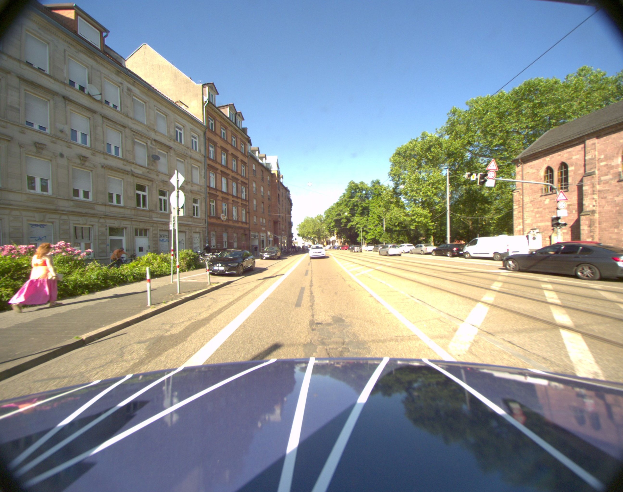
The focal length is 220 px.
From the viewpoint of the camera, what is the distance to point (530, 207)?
2097 cm

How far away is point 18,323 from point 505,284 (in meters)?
14.6

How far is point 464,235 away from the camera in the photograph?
6622 centimetres

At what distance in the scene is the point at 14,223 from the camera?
1132 centimetres

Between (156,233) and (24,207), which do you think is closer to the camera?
(24,207)

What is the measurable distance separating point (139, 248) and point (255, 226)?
17.9m

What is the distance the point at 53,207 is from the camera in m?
12.7

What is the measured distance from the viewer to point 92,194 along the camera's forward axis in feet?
47.6

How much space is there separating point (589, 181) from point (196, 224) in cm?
3386

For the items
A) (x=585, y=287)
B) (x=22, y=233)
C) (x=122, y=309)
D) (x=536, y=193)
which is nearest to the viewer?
(x=122, y=309)

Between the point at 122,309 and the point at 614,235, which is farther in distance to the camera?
the point at 614,235

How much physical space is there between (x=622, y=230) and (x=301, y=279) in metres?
23.1

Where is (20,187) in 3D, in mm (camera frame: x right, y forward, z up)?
(-15436, 11564, 3216)

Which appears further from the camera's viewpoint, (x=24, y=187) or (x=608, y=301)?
(x=24, y=187)

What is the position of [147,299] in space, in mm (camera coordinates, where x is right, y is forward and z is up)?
(-5293, 7003, -1636)

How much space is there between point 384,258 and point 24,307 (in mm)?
24429

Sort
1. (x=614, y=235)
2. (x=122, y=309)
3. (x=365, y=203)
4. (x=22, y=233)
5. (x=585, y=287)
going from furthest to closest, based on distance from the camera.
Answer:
1. (x=365, y=203)
2. (x=614, y=235)
3. (x=22, y=233)
4. (x=585, y=287)
5. (x=122, y=309)

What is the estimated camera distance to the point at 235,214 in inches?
1118

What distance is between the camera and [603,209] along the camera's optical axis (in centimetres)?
1632

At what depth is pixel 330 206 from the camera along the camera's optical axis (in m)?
72.8

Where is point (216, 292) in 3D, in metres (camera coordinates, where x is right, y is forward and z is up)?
(-3.71, 8.47, -1.72)

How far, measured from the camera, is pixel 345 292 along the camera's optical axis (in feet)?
25.9

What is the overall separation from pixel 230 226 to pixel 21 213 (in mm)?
17418
